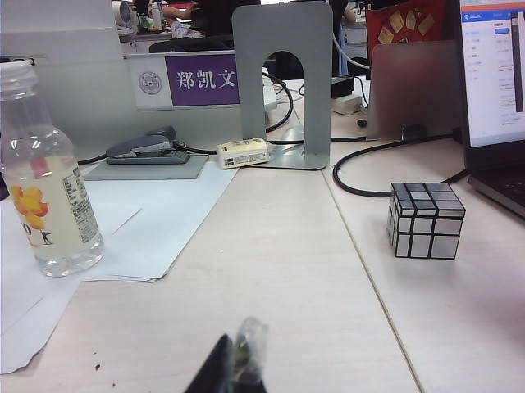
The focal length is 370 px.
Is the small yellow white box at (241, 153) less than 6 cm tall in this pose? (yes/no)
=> yes
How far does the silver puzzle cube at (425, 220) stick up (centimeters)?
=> 5.7
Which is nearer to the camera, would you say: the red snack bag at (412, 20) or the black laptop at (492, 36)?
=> black laptop
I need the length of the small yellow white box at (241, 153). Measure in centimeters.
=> 7.9
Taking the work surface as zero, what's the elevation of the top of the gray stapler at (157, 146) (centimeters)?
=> 5.0
